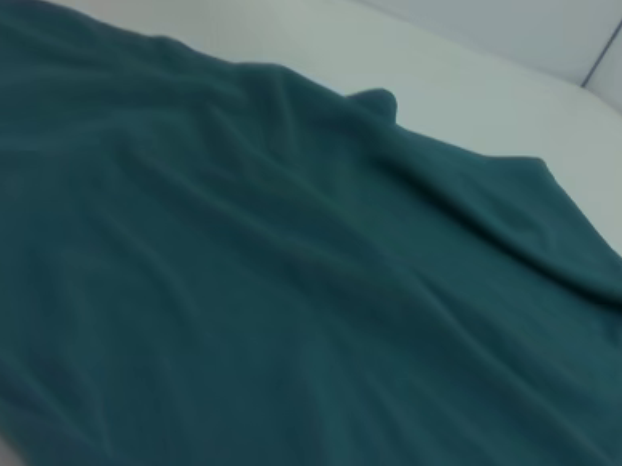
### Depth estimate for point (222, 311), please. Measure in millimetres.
It's roughly 383mm from the lens.

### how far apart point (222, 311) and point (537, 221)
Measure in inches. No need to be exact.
Just about 12in.

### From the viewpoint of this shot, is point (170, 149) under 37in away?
Yes

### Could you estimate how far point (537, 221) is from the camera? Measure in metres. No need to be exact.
I'd estimate 0.63m.

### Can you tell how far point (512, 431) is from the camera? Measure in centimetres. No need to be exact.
That's 40cm.

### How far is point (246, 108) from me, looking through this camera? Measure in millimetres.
Maybe 582mm.

